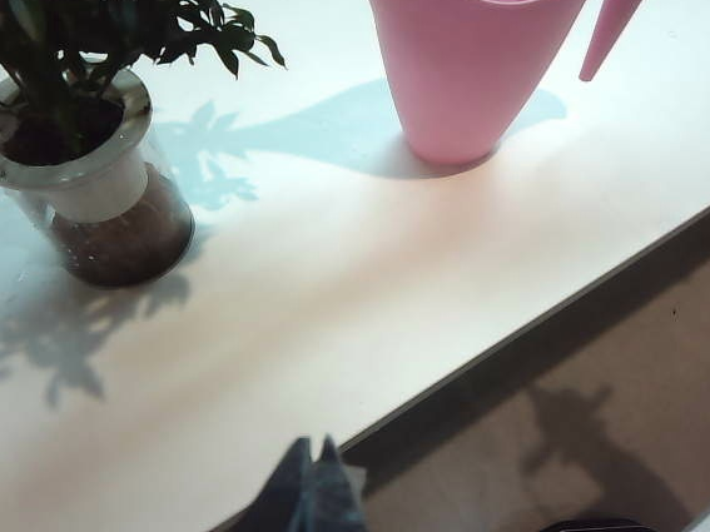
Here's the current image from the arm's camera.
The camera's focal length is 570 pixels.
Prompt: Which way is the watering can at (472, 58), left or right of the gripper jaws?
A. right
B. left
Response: A.

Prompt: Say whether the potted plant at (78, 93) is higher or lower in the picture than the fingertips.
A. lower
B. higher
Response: B.

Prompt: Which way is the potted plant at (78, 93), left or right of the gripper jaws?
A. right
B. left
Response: B.

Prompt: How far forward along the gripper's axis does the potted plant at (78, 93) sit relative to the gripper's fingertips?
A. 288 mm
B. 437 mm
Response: A.

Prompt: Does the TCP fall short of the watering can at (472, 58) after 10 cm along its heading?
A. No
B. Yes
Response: B.

